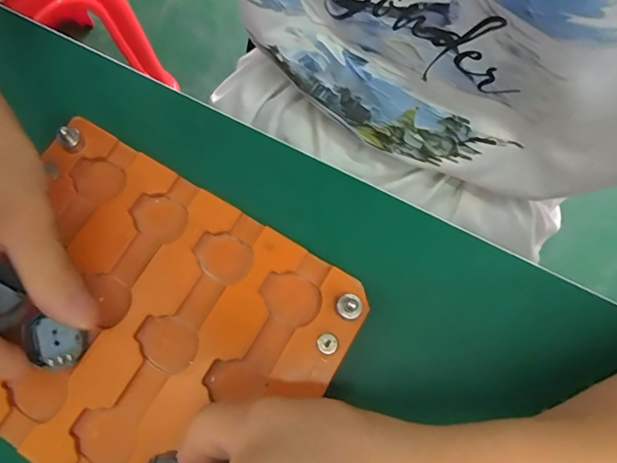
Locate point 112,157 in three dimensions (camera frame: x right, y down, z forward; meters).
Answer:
(-0.109, -0.041, 0.242)

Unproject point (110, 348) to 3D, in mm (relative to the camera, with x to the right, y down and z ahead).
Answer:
(-97, 57, 213)

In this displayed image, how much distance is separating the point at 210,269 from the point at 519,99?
0.637 ft

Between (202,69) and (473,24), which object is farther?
(202,69)

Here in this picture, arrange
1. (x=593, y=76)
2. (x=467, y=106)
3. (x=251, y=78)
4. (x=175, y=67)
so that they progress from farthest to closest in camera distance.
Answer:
(x=175, y=67) → (x=251, y=78) → (x=467, y=106) → (x=593, y=76)

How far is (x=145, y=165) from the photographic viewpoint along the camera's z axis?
240 mm

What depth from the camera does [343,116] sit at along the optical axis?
0.325 metres

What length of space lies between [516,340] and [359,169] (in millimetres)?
174

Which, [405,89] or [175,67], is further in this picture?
[175,67]

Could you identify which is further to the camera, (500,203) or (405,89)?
(500,203)

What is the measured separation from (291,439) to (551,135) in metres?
0.221

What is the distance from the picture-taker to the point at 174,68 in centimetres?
107.8

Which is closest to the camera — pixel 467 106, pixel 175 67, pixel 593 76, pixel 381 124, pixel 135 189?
pixel 593 76

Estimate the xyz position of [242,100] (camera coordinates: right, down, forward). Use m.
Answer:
(-0.058, -0.113, 0.387)

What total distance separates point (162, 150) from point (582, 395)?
9.14 inches

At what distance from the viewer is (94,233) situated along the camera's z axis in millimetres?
227

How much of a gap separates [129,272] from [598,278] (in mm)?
1079

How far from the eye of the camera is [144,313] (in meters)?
0.219

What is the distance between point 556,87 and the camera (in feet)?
0.742

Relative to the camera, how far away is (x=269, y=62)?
0.381m

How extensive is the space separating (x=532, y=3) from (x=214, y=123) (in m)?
0.165

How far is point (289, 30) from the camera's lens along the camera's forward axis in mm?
300

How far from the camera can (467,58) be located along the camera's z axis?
0.255m
